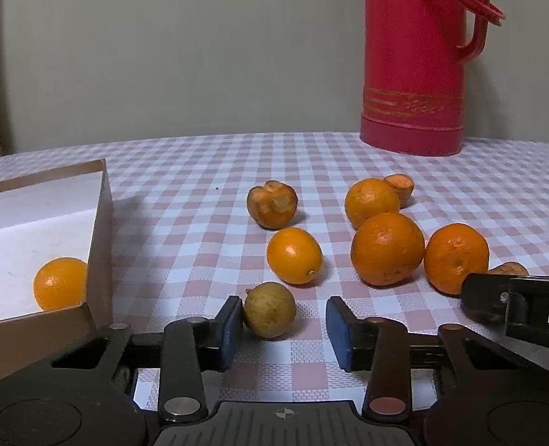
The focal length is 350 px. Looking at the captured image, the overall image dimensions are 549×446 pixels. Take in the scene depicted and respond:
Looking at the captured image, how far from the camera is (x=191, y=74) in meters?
0.520

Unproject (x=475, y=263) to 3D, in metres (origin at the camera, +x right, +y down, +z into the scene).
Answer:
(0.105, 0.021, 0.162)

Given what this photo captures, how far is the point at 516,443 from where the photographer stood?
0.135 ft

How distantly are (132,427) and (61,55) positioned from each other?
669 millimetres

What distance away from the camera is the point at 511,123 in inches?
20.68

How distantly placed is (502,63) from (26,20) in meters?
0.891

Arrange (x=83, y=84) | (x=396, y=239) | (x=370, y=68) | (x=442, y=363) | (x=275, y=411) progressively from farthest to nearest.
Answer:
1. (x=83, y=84)
2. (x=370, y=68)
3. (x=396, y=239)
4. (x=442, y=363)
5. (x=275, y=411)

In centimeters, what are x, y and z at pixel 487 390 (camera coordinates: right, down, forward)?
(4.5, 3.6, 5.8)

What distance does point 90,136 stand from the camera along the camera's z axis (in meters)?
0.567

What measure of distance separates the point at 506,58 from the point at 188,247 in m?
0.615

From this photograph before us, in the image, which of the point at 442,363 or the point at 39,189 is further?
the point at 39,189

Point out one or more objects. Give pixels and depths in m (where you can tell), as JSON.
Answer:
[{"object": "small brown-green fruit", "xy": [269, 309], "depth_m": 0.143}, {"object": "red thermos", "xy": [419, 33], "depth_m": 0.354}, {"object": "cardboard box", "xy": [98, 234]}]

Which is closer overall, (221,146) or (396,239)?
(396,239)

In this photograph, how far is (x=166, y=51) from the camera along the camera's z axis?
1.649 ft

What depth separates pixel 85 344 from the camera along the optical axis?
0.082 m

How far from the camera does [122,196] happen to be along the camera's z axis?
320 millimetres

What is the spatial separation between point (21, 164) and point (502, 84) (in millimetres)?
849

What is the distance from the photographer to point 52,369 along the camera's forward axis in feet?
0.214
